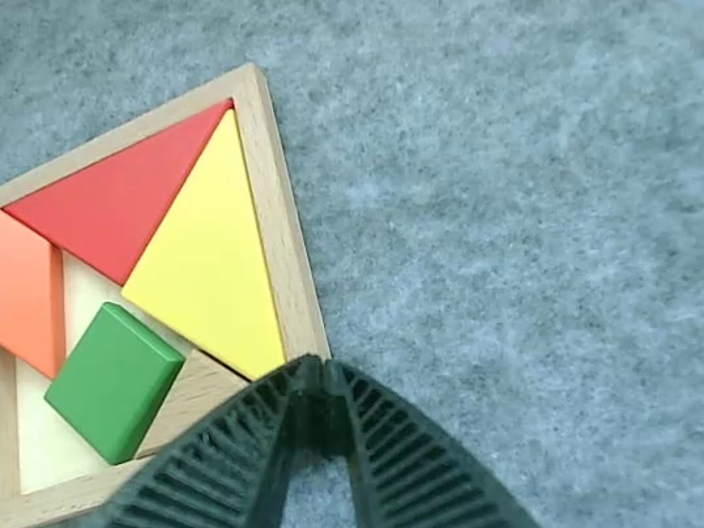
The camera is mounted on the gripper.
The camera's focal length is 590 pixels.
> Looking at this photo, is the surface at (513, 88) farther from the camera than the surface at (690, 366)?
yes
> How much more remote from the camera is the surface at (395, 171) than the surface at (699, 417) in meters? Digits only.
0.042
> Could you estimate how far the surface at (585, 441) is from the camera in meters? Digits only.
0.133
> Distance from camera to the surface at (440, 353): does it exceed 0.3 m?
no
